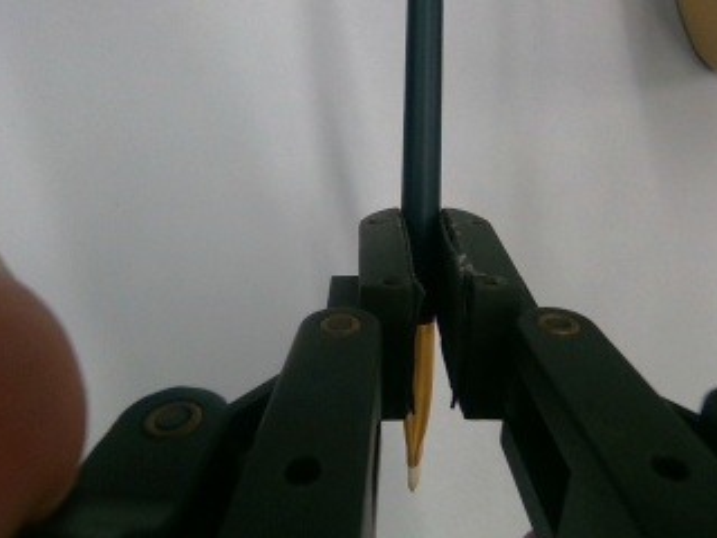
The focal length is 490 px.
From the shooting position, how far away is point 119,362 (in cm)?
16.7

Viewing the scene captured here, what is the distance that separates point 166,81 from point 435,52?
10.5 cm

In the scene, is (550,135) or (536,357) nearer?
(536,357)

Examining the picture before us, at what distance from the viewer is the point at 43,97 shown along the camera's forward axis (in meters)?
0.16

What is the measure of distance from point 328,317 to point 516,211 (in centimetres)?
11.0

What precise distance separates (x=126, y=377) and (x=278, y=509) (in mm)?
142

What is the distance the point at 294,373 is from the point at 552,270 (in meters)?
0.13

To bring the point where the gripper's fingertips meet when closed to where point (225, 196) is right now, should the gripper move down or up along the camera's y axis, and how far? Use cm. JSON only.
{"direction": "up", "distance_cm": 3.0}

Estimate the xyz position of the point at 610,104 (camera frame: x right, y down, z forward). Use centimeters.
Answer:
(8.7, -5.7, 16.1)

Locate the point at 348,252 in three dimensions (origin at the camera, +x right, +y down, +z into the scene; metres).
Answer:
(-0.003, -0.006, 0.165)

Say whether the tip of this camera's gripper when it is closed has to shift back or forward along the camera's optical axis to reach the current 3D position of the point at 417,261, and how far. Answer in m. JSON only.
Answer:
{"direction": "back", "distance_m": 0.018}

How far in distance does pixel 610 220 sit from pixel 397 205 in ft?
0.25

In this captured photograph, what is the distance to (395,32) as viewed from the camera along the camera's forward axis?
0.16 metres

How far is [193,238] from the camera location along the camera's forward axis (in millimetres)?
164

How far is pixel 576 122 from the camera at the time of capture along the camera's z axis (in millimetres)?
161

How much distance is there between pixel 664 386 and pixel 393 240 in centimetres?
14.3

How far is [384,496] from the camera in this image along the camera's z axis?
173 millimetres

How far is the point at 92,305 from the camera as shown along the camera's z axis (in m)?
0.17

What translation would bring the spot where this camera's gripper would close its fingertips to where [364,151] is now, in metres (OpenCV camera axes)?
(-0.015, -0.045, 0.050)

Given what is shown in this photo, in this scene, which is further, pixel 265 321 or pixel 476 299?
pixel 265 321

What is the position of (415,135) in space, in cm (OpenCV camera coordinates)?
(1.1, -2.5, 9.0)

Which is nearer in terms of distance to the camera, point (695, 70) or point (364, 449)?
point (364, 449)

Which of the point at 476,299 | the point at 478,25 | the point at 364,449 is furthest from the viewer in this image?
the point at 478,25

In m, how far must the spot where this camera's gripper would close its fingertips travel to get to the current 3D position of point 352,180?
0.07

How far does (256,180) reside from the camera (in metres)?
0.16

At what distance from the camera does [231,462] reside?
62 mm

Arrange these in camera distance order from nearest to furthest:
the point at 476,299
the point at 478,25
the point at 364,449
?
the point at 364,449 < the point at 476,299 < the point at 478,25
